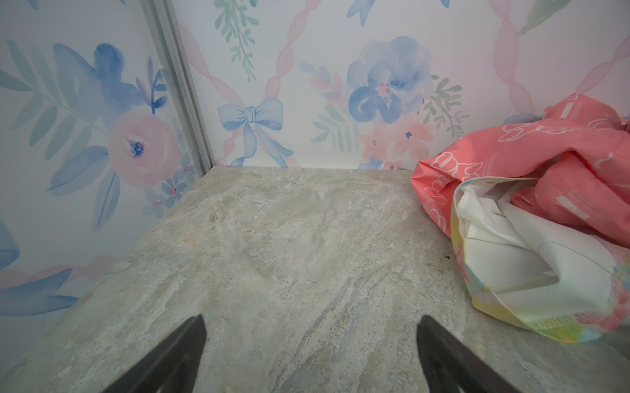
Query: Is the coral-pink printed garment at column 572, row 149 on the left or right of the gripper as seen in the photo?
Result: right
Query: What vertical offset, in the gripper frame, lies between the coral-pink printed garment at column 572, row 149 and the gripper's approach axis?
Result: 1.5 in up
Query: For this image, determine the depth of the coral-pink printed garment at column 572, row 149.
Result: about 7.9 in
